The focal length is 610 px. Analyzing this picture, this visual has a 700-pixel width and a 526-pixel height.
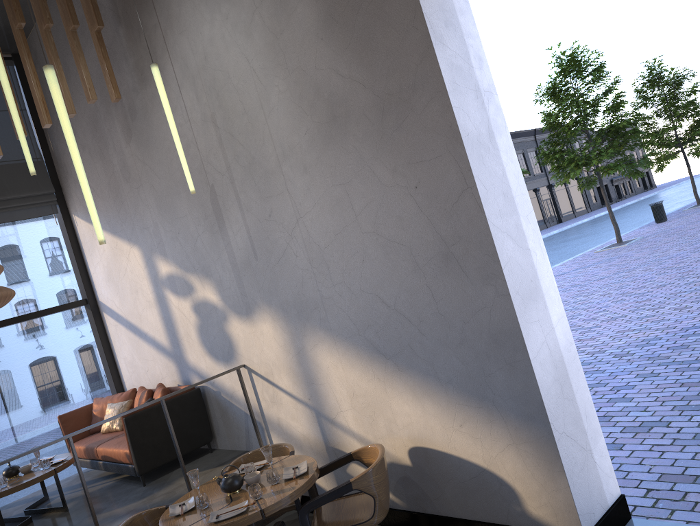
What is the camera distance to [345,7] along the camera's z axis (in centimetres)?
380

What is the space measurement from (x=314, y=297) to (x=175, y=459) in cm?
262

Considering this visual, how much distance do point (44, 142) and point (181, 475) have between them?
4.82m

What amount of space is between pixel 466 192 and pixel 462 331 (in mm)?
853

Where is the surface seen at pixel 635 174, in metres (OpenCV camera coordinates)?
(8.86, -2.75, 18.84)

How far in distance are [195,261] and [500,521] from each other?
11.8 feet

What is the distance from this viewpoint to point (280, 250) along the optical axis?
485 centimetres

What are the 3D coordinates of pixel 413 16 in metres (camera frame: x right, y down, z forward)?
(0.36, -1.40, 3.45)

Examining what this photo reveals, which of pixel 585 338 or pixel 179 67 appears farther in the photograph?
pixel 585 338

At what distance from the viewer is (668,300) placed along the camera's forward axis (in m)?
9.59

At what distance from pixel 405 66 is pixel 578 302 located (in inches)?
370

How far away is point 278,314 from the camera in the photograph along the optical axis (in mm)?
5065

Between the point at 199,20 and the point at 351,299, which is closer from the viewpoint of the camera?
the point at 351,299

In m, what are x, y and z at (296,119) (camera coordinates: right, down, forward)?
(-0.38, -1.03, 4.36)

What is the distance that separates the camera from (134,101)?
6027 millimetres

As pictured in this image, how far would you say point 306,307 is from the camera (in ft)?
15.7

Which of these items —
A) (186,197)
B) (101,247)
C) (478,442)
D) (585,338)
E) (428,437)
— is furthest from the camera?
(585,338)

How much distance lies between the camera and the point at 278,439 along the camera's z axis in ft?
18.1

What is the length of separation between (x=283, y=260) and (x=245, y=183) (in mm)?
726

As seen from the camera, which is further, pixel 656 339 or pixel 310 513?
pixel 656 339

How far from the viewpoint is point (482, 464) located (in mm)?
3831

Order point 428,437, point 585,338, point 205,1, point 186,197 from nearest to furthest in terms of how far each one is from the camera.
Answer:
point 428,437
point 205,1
point 186,197
point 585,338

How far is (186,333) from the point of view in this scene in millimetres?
6342
